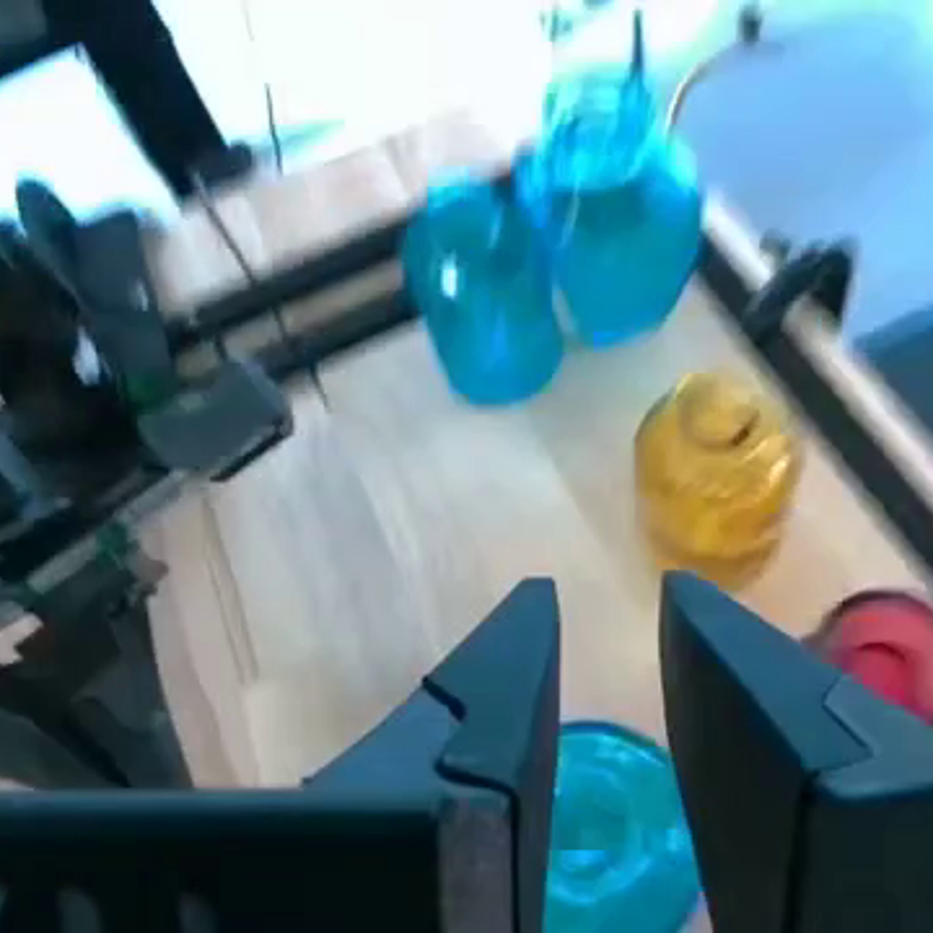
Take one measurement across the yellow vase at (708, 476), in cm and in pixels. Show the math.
Physical size ≈ 5.8 cm
Endpoints: (636, 455), (790, 500)
Apparent size = √((790 − 636)² + (500 − 455)²) = 160 px
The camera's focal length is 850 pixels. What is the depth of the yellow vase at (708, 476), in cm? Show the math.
Depth = focal length × physical size / apparent size = 850 × 5.8 / 160 = 30.8 cm
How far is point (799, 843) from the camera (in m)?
0.06
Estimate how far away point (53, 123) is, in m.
0.75
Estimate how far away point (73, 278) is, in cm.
50.8
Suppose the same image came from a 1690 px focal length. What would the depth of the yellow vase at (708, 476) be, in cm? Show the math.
Depth = focal length × physical size / apparent size = 1690 × 5.8 / 160 = 61.3 cm
